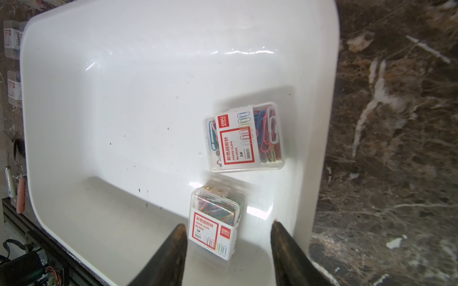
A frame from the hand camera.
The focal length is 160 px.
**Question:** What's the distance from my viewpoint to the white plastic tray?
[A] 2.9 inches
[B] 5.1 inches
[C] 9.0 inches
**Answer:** [C]

